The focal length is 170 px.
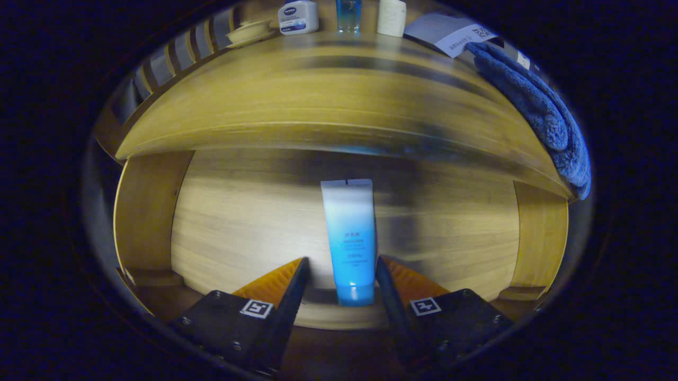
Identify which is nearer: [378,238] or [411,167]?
[378,238]

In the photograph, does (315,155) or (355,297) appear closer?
(355,297)

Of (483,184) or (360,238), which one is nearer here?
(360,238)

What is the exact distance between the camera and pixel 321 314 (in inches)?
5.23

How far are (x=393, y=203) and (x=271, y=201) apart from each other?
0.121 meters

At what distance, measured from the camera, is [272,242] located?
153 mm

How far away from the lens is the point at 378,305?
0.443ft

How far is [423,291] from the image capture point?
81mm

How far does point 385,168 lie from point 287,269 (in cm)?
14.3

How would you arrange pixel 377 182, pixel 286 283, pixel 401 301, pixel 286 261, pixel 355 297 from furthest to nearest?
pixel 377 182
pixel 286 261
pixel 355 297
pixel 286 283
pixel 401 301

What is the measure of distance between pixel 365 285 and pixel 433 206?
11.1 cm

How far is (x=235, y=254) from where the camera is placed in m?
0.147

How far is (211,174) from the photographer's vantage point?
173 mm

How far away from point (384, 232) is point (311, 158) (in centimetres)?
11.3

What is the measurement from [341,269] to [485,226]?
181 mm

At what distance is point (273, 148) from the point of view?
0.182 metres

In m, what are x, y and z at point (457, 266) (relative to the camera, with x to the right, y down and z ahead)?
(0.124, 0.085, 0.143)

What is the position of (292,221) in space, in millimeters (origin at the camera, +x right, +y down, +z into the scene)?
(-49, 27, 160)

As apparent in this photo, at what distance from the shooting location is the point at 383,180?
171 mm

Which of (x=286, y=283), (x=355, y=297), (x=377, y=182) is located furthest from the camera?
(x=377, y=182)

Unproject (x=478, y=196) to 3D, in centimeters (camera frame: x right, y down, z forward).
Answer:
(16.7, -0.3, 16.8)

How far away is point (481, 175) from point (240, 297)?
280 mm

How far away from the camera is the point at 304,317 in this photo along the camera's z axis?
0.131m
